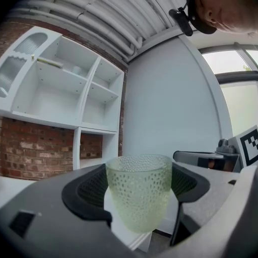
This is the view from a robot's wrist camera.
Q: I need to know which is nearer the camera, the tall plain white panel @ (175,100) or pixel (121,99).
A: The tall plain white panel @ (175,100).
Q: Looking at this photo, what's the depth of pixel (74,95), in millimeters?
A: 592 mm.
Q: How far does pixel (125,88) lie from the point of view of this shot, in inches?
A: 46.7 in.
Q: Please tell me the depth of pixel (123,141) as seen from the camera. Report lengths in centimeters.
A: 103.8 cm.
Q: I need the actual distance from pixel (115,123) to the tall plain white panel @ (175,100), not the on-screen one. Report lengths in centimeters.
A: 59.5 cm.
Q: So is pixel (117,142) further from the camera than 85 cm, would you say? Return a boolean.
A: False
